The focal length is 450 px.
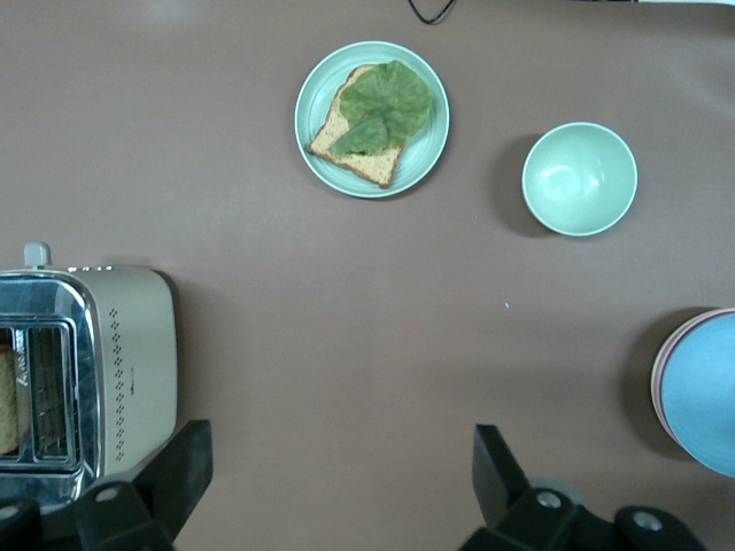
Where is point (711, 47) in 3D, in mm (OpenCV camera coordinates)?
(433, -296, 563)

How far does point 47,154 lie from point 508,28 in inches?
25.83

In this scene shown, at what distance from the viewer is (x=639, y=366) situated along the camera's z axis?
586 millimetres

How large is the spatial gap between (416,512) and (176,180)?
56.8 centimetres

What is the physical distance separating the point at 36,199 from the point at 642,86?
0.840 metres

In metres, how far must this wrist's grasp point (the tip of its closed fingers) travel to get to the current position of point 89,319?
0.397

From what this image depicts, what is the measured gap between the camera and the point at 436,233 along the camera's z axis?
59.5 centimetres

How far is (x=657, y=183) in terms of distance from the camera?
0.574 metres

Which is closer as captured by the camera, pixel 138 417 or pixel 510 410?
pixel 138 417

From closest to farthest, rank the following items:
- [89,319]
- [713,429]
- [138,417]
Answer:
1. [89,319]
2. [138,417]
3. [713,429]

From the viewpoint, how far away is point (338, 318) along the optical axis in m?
0.608

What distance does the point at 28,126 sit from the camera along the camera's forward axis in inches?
24.54

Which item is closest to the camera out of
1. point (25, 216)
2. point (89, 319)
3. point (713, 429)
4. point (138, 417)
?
point (89, 319)

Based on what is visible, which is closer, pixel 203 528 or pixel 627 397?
pixel 627 397

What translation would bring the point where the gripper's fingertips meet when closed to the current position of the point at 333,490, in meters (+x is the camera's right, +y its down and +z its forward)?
(-0.042, 0.232, 0.456)

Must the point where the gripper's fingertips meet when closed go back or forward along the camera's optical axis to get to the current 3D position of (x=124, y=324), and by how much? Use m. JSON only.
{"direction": "forward", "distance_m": 0.333}

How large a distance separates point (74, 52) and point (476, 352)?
2.274 feet

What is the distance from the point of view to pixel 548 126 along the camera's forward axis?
1.902ft

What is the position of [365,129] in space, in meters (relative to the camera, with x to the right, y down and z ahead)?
(-0.007, -0.192, 0.564)

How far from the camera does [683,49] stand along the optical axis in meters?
0.565

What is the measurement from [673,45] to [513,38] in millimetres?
202

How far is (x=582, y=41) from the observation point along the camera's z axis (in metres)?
0.572

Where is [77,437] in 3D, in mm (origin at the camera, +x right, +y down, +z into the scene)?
(-304, 163, 457)

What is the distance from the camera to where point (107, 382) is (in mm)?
464

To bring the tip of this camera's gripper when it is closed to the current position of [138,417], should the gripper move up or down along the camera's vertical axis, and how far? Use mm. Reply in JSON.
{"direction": "down", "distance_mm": 99}

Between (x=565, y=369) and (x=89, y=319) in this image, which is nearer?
(x=89, y=319)

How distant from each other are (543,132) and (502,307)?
236 mm
